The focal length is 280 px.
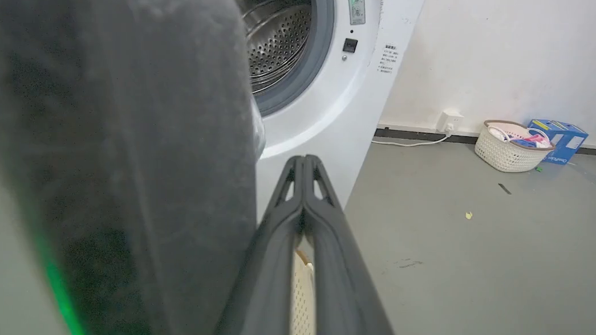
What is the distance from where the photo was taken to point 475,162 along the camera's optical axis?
1220mm

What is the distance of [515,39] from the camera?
40.58 inches

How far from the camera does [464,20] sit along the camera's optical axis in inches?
37.82

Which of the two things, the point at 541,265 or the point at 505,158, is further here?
the point at 505,158

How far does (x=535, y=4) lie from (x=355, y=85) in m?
1.051

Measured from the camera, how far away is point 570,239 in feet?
2.943

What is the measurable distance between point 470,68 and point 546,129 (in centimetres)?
54.8

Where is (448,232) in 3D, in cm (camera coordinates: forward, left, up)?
(84.3, -46.1, -20.0)

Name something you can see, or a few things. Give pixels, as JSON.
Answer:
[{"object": "dark door", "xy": [118, 150]}]

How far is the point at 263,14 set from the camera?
70.8 centimetres

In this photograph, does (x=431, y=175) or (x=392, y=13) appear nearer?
(x=392, y=13)

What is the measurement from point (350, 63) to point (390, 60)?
6.8 cm

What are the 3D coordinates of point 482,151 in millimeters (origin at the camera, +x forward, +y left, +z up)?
(1246, -858, 71)

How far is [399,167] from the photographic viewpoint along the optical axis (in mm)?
1075

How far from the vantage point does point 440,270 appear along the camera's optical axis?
723 mm

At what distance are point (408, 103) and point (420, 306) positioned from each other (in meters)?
0.808

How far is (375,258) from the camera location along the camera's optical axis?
2.361 ft

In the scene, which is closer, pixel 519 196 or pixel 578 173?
pixel 519 196
